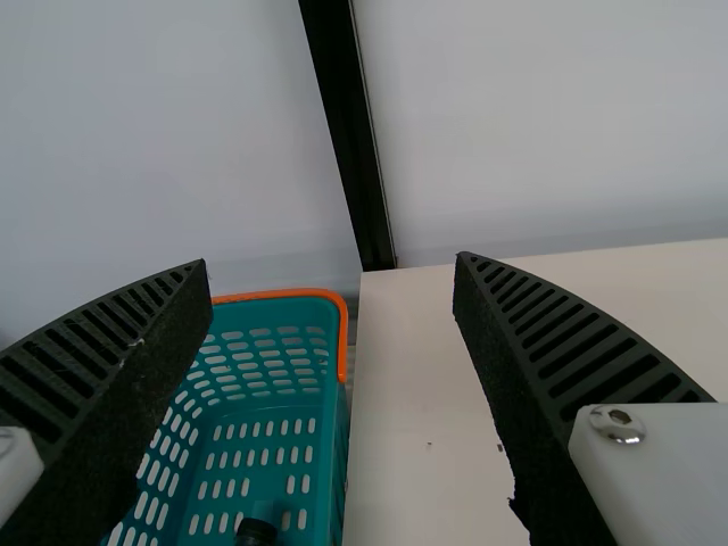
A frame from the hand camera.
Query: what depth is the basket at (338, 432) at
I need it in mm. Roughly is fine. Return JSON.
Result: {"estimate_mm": 352}
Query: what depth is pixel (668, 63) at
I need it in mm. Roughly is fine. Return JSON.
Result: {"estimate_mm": 397}
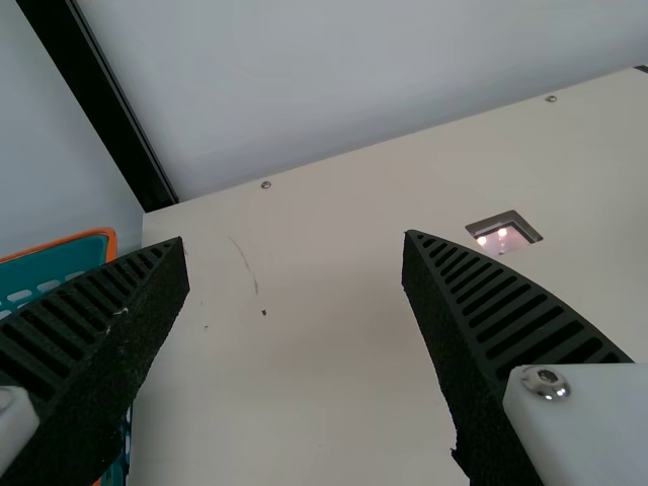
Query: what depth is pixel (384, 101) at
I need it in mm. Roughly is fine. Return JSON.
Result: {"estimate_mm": 560}
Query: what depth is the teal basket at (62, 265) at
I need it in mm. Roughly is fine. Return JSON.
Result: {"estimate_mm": 441}
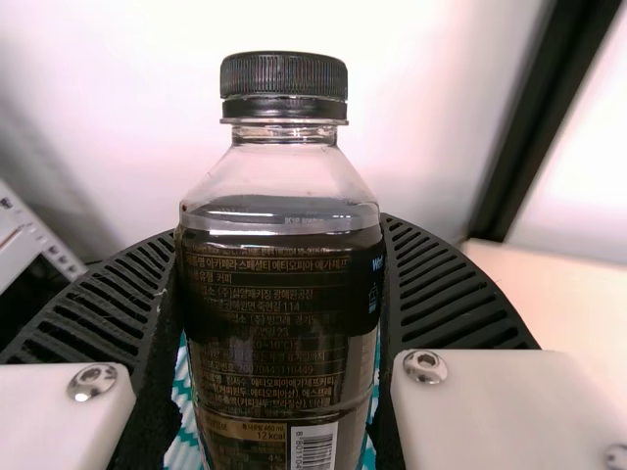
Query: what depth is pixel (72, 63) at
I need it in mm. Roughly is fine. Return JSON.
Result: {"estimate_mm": 449}
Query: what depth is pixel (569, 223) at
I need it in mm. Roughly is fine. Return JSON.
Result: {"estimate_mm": 397}
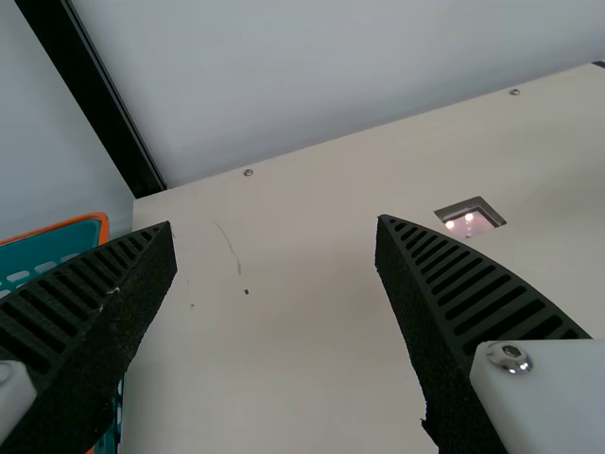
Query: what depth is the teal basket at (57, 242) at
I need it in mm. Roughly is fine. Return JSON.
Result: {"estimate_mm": 438}
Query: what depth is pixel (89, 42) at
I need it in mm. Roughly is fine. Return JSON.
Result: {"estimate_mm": 411}
